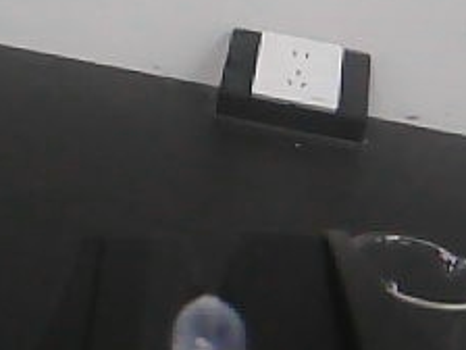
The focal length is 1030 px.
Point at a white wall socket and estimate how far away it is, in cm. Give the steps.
Pixel: (298, 69)
Edges: (256, 63), (340, 78)
Size in the image = √((340 - 256)² + (78 - 63)²) = 85 px
Real size ≈ 8.5 cm
Depth = focal length × real size / size in the image = 1030 × 8.5 / 85 = 103.0 cm
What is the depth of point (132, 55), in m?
1.083
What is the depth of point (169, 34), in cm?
107.2
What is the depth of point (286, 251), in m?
0.111
